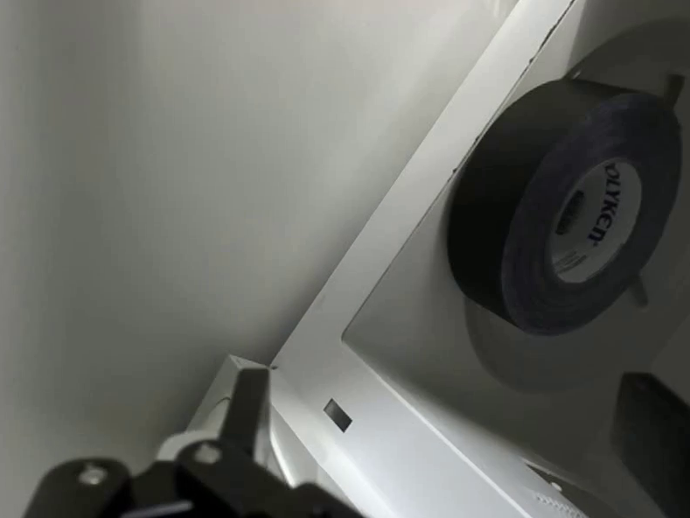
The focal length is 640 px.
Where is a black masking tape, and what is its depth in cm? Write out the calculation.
Pixel: (564, 193)
Opposite edges: (514, 325), (607, 86)
Size in the image = sqrt((607 - 514)^2 + (325 - 86)^2) = 256 px
Actual size: about 14.2 cm
Depth = focal length * actual size / size in the image = 640 * 14.2 / 256 = 35.5 cm
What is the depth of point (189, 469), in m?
0.109
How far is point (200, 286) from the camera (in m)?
0.391
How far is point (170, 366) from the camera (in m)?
0.405
